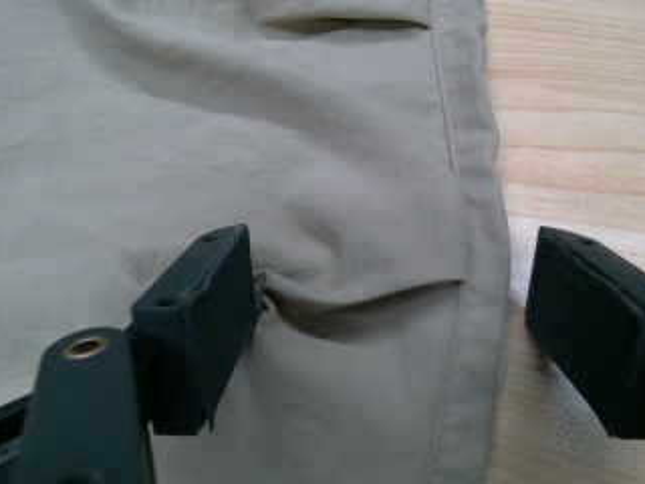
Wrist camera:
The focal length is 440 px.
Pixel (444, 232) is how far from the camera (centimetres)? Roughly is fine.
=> 11
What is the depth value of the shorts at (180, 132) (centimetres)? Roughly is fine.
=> 12
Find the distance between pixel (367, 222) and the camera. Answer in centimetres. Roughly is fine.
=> 11
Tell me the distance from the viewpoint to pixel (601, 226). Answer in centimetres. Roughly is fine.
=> 11
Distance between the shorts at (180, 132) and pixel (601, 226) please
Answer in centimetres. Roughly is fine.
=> 12
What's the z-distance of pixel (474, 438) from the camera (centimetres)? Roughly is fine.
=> 9
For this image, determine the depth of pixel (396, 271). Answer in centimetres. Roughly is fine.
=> 10
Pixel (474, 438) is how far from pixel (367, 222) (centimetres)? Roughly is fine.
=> 5
